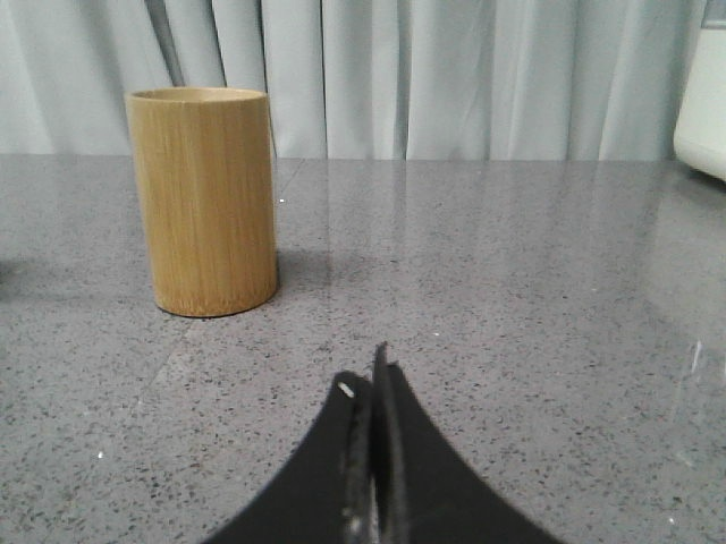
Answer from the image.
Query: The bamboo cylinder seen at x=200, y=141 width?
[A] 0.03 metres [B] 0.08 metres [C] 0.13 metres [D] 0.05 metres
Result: B
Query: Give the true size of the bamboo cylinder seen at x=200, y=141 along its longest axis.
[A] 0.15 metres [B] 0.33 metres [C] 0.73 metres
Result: A
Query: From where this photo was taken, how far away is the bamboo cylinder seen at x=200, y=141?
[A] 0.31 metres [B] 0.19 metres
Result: A
